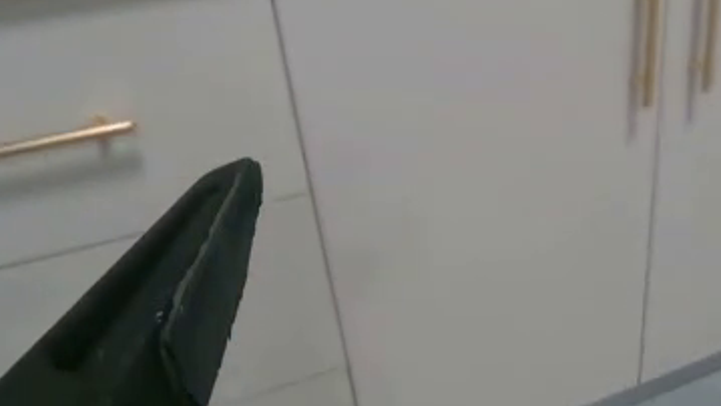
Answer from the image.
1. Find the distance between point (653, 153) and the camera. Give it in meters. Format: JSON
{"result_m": 0.805}
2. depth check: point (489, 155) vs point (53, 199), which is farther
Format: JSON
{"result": "point (489, 155)"}
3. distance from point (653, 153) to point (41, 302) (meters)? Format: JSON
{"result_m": 0.704}
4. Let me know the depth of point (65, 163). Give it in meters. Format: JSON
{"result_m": 0.603}
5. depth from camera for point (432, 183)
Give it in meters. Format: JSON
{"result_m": 0.728}
